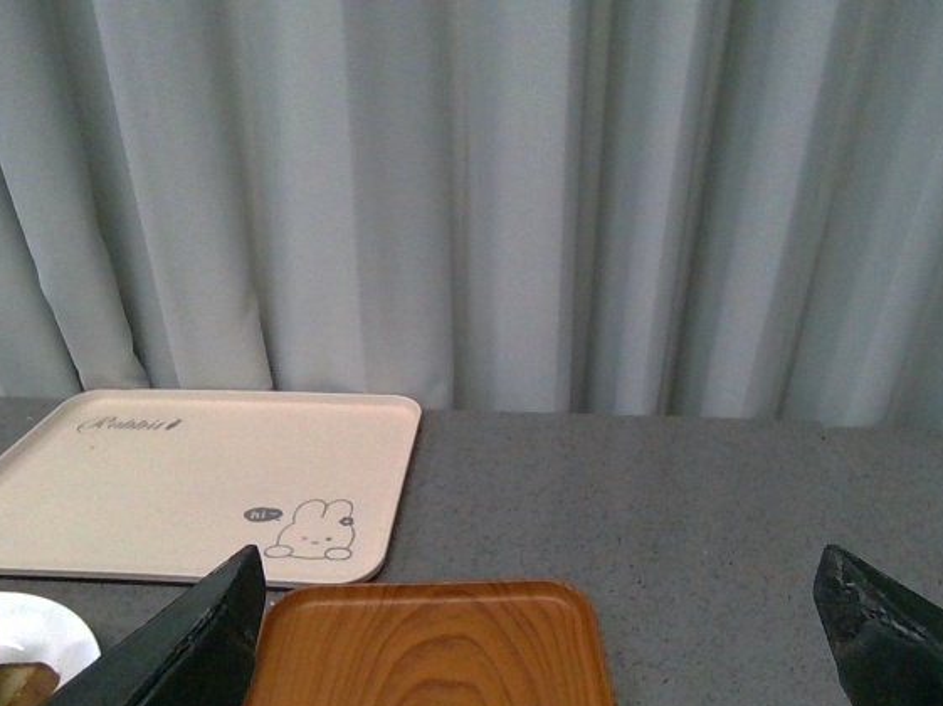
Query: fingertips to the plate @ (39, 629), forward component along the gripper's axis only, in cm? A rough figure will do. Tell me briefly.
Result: 22 centimetres from the fingertips.
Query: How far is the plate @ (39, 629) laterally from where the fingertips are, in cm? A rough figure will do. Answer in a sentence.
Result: It's 28 centimetres left.
